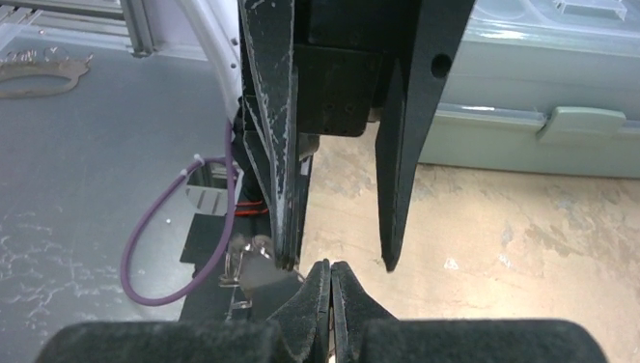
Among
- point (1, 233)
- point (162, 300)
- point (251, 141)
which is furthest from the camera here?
point (1, 233)

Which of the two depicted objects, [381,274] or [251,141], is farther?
[381,274]

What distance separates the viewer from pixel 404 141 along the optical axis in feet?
0.521

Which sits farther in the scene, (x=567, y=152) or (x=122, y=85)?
(x=122, y=85)

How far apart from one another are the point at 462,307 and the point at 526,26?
317mm

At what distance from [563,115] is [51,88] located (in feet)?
2.308

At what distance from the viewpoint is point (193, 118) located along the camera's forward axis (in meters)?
0.617

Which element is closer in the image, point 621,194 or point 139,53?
point 621,194

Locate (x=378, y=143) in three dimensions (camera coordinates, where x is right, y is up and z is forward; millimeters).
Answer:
(27, 17, 192)

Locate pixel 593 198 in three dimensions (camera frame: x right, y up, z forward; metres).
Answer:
(0.390, -0.024, 0.578)

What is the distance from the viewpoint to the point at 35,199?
0.508m

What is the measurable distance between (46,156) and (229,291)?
31.1cm

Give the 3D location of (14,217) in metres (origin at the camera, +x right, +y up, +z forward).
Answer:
(-0.348, -0.041, 0.489)

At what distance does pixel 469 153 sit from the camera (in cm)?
56.4

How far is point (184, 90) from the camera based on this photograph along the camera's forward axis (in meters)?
0.654

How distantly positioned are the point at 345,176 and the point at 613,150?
0.363 meters

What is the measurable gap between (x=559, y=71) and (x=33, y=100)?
2.306 ft

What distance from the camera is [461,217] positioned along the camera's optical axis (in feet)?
1.774

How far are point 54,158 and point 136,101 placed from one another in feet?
0.455

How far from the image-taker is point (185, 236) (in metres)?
0.489

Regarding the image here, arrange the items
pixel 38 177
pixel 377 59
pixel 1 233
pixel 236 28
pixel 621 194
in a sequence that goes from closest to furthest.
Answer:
pixel 377 59 < pixel 236 28 < pixel 1 233 < pixel 38 177 < pixel 621 194

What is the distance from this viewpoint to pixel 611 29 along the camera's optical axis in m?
0.464

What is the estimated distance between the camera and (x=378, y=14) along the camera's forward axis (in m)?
0.167
